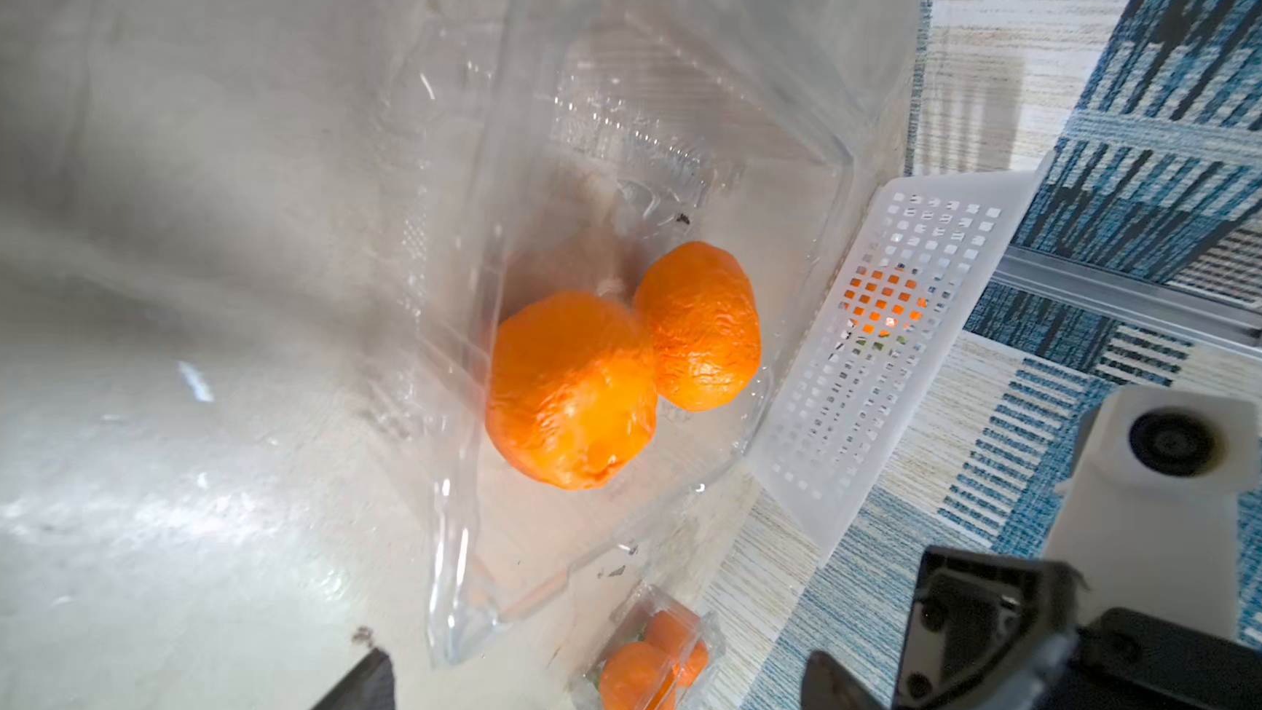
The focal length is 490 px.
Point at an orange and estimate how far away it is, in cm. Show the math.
Position in the image: (694, 300)
Edge pixels: (679, 247), (723, 404)
Apparent span = sqrt((723 - 679)^2 + (404 - 247)^2) = 163 px
Real span ≈ 5.4 cm
Distance = focal length * real span / apparent span = 490 * 5.4 / 163 = 16.2 cm
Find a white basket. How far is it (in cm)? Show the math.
Position in the image: (941, 223)
Edge pixels: (826, 297), (942, 360)
Apparent span = sqrt((942 - 826)^2 + (360 - 297)^2) = 132 px
Real span ≈ 10.9 cm
Distance = focal length * real span / apparent span = 490 * 10.9 / 132 = 40.5 cm
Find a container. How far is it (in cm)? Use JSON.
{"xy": [655, 621], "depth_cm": 43.4}
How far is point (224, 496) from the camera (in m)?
0.114
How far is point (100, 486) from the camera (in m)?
0.095
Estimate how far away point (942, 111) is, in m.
0.447
